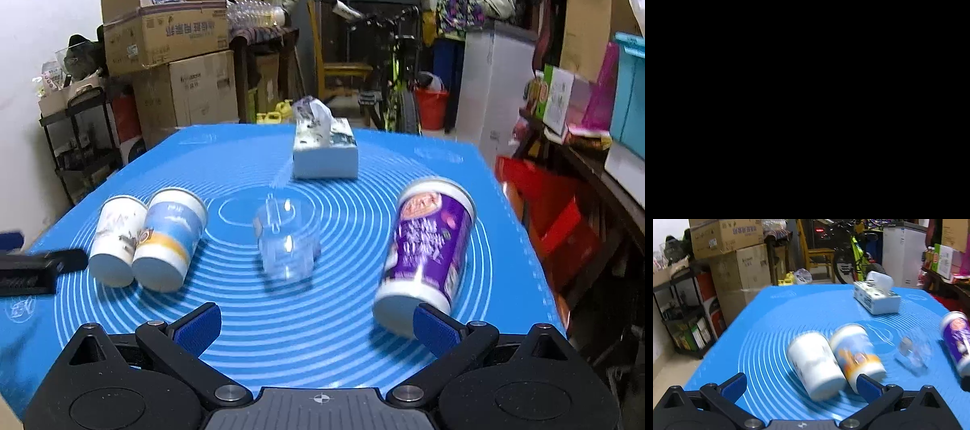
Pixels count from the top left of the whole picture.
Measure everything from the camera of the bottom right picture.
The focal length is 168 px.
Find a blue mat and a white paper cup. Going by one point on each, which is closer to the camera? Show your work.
Blue mat: at (766, 327), depth ≈ 38.0 cm
White paper cup: at (814, 365), depth ≈ 19.8 cm
Compare the depths: 19.8 < 38.0
Closer to the camera: white paper cup
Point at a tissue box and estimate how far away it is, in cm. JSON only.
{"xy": [876, 298], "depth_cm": 36.8}
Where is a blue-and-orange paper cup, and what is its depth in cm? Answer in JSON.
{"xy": [857, 353], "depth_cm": 20.7}
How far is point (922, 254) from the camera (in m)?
1.000
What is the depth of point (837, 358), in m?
0.229
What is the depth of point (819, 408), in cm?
20.1
